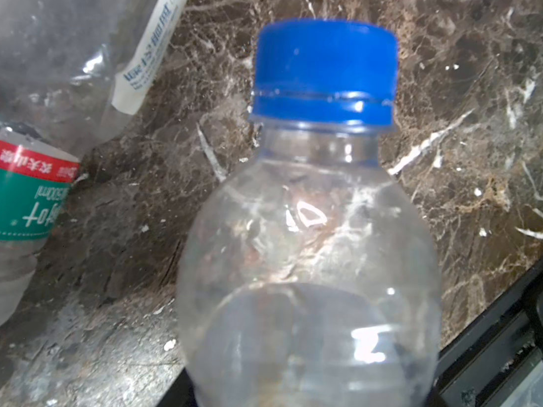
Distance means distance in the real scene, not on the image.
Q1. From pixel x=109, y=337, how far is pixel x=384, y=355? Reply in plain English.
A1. Roughly 13.7 centimetres.

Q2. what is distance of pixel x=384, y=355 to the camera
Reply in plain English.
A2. It's 6.1 centimetres away.

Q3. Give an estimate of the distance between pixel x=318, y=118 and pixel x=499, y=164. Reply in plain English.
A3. approx 22.1 centimetres

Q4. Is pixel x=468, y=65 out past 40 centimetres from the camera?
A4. No

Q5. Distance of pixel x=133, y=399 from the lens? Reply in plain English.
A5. 16.3 centimetres from the camera.

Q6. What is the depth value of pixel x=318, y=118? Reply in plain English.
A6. Approximately 6.5 centimetres.

